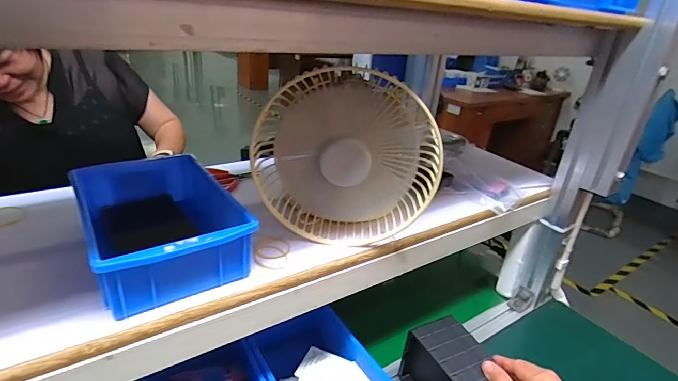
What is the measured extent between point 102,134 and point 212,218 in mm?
616

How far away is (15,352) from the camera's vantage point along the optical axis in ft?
1.248

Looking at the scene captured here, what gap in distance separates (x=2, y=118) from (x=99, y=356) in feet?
2.337

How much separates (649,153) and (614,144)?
216.2 cm

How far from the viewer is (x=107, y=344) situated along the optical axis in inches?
11.91

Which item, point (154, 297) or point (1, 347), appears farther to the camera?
point (1, 347)

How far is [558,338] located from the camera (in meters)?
0.662

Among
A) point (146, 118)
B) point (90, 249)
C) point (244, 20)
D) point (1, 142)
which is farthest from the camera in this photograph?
point (146, 118)

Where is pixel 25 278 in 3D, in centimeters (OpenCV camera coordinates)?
(-35.8, 10.1, 44.1)

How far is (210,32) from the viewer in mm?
256

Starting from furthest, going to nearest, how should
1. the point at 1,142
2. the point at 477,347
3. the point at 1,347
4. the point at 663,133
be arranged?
the point at 663,133 → the point at 1,142 → the point at 477,347 → the point at 1,347

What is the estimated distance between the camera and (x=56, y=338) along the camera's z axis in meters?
0.414

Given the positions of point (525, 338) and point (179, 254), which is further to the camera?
point (525, 338)

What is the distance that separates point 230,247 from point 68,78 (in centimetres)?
73.0

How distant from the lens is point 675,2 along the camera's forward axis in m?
0.477

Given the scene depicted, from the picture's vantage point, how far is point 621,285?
2077 millimetres

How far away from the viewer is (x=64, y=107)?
82.2 cm

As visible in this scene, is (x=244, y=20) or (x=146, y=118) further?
(x=146, y=118)

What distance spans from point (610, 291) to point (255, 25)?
231.8 centimetres

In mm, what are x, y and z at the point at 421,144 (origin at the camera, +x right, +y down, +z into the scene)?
(92, -50, 427)

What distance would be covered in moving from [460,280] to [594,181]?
394mm

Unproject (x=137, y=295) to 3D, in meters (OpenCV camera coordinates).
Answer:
(-0.163, 0.085, 0.313)

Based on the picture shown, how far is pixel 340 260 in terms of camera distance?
0.422 metres
